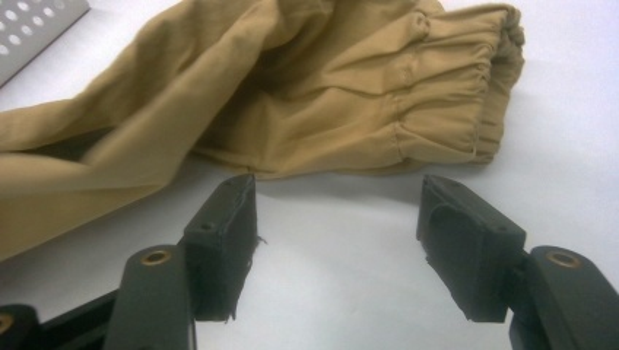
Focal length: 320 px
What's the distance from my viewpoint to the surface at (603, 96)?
7.2 in
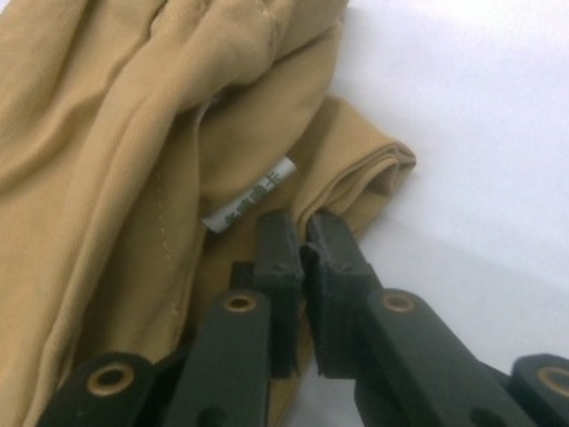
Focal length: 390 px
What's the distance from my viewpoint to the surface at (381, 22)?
5.8 in
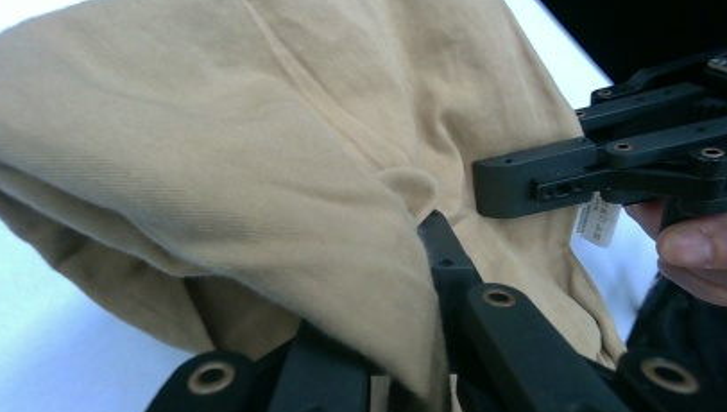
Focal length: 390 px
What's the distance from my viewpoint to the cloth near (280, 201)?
2.7 in
